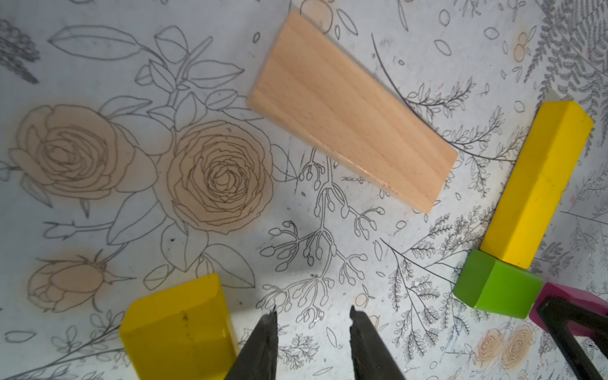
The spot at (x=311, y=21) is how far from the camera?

About 8.7 cm

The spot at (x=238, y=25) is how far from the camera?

About 8.0 cm

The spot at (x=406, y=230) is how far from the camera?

About 12.8 cm

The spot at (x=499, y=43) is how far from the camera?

About 12.0 cm

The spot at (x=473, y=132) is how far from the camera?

About 12.8 cm

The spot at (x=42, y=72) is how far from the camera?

About 6.7 cm

